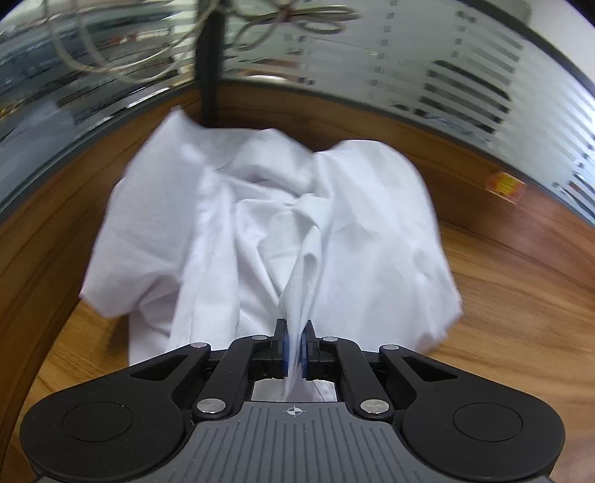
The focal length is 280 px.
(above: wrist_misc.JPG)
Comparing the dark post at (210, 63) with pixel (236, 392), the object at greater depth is the dark post at (210, 63).
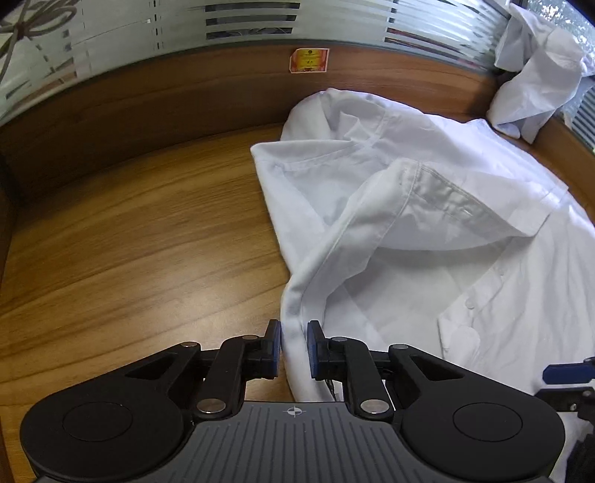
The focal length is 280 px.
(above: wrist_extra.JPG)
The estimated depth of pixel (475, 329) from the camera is 196 mm.
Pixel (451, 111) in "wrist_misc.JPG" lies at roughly 295 mm from the camera.
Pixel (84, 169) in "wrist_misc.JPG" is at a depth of 204 mm.
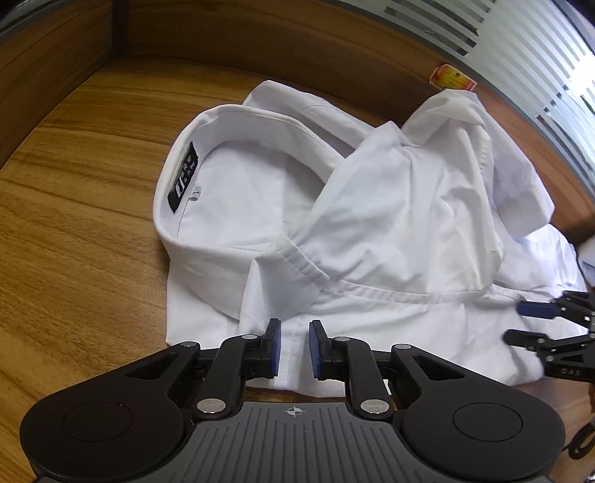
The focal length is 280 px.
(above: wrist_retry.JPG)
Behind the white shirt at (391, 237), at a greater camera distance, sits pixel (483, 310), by 32 mm.
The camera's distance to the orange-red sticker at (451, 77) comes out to 271 mm.
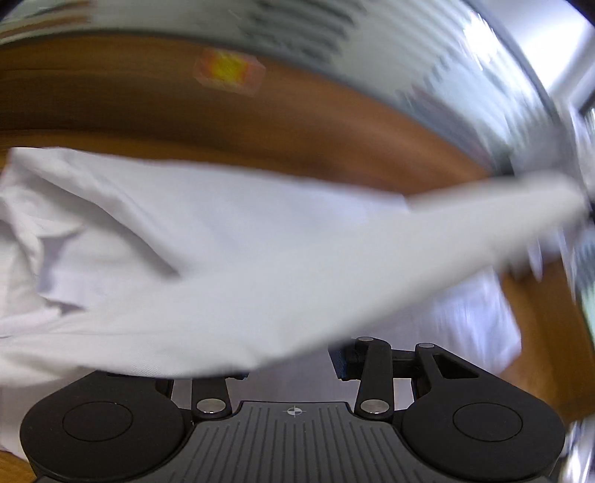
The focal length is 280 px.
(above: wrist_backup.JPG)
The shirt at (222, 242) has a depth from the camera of 215 mm.
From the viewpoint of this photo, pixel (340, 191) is 351 mm away.
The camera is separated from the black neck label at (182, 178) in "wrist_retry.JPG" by 171 mm.
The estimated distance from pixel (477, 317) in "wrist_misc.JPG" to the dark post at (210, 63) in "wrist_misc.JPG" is 510 mm.
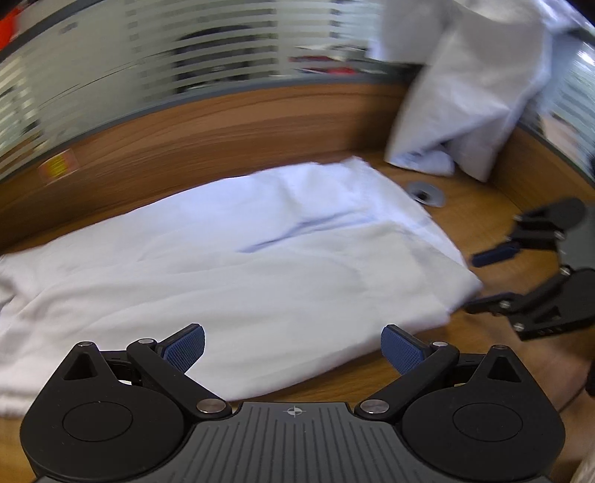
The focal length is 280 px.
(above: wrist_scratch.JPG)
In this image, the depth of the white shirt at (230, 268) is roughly 272 mm.
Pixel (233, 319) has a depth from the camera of 232 mm.
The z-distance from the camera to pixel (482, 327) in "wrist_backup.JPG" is 332 mm.
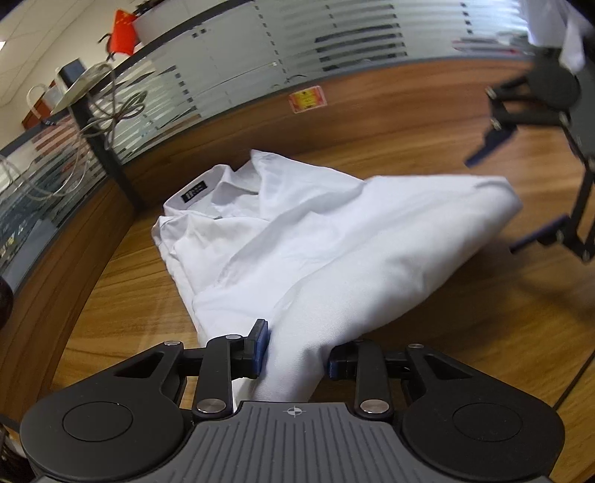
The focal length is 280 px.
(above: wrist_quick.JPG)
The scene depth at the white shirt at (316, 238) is 255 mm.
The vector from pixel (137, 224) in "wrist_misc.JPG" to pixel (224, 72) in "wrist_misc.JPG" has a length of 295 mm.
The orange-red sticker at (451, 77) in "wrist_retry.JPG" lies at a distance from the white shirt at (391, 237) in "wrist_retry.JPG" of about 278 mm.
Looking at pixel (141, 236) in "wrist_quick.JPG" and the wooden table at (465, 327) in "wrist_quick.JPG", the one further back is pixel (141, 236) in "wrist_quick.JPG".
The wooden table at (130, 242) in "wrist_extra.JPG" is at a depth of 235 mm.
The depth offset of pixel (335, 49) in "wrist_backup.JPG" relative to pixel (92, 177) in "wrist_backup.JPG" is 74 mm.
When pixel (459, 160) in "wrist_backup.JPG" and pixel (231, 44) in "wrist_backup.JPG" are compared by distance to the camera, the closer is pixel (231, 44) in "wrist_backup.JPG".
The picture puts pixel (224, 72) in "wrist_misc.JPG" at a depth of 337 mm.
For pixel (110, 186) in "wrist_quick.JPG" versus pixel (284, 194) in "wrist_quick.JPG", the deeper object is pixel (110, 186) in "wrist_quick.JPG".
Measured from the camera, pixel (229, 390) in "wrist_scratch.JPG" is 192 mm away.
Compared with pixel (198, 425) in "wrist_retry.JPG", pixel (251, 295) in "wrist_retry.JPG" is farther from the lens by 80 mm.
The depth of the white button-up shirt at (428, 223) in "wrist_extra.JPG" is 204 mm.
